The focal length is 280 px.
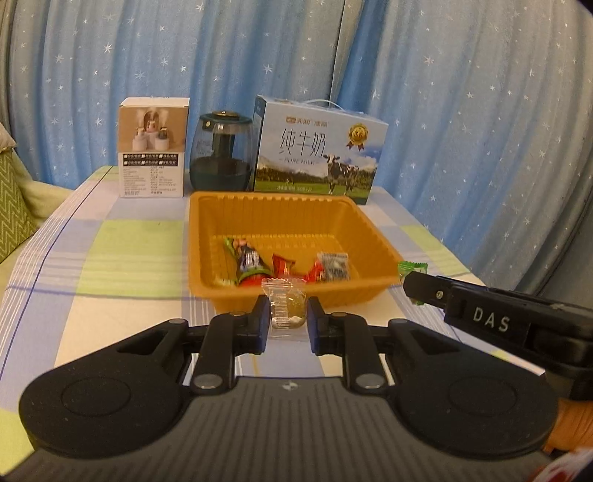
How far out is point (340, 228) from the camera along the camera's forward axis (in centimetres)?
47.8

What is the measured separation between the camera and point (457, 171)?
771 millimetres

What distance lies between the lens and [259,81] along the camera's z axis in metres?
0.734

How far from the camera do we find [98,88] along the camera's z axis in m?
0.665

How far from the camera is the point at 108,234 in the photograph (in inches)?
14.79

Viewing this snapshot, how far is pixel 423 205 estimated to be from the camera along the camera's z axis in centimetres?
86.7

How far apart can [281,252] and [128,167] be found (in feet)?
1.087

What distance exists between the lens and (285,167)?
0.544m

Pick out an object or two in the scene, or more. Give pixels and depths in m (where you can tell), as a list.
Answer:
- white product box (152, 149): 0.449 m
- dark glass jar (221, 156)
- green wrapper (411, 267): 0.195 m
- checked cloth (121, 251): 0.354 m
- orange tray (374, 237): 0.402 m
- clear-wrapped amber candy (287, 307)

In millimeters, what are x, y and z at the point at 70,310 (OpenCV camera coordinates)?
(-265, 92, 247)

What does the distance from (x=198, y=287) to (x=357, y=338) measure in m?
0.201

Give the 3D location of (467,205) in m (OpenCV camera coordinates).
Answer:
(0.654, -0.108, 0.862)

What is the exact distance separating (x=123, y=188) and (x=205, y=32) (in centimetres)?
51.3

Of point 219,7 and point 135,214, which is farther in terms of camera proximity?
point 219,7

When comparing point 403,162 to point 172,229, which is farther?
point 403,162

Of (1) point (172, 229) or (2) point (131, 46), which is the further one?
(2) point (131, 46)

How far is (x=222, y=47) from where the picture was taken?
2.058 ft

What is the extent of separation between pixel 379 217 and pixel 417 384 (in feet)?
1.902
